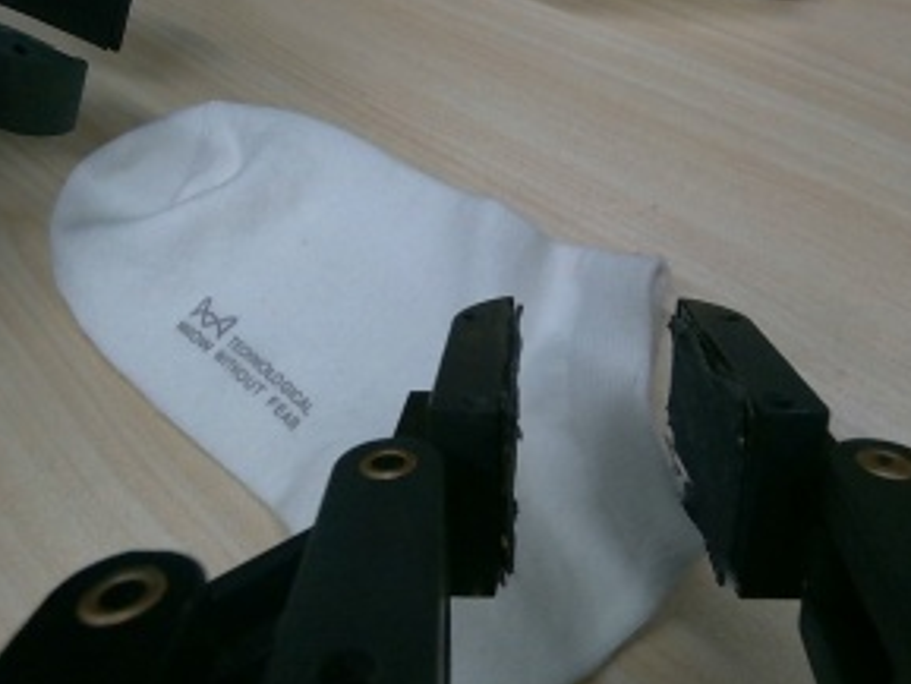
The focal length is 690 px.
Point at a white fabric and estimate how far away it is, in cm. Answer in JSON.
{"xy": [250, 231], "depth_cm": 17.2}
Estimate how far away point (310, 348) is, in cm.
15.3
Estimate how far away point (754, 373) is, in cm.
8.0
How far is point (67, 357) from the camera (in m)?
0.161
